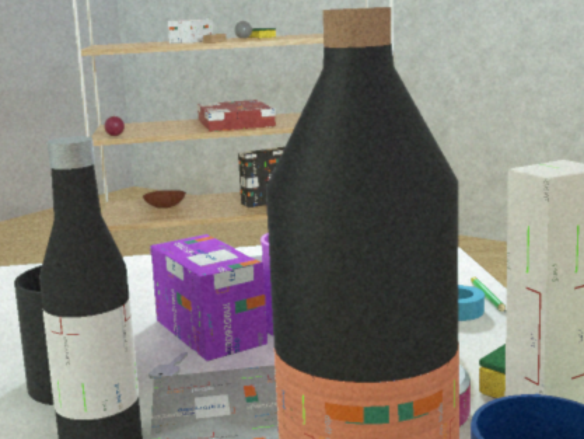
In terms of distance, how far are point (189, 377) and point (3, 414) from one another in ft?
0.50

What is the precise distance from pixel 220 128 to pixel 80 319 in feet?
5.74

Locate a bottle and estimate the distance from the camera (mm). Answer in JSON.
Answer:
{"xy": [364, 292], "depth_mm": 338}

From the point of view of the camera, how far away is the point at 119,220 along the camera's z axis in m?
2.32

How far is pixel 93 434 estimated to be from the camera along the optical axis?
568mm

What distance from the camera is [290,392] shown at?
0.37m

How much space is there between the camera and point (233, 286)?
2.425ft

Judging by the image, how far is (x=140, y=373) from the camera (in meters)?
0.72

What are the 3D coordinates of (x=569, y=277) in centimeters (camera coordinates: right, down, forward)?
(18.4, 3.8, 54.0)

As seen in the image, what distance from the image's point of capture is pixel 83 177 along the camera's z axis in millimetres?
540

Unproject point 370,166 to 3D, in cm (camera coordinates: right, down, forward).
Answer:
(3.2, -2.2, 33.2)

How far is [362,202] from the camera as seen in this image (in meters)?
0.33

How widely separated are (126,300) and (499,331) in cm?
38.0

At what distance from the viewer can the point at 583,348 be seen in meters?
0.56

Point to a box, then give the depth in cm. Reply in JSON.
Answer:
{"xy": [555, 279], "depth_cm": 53.4}
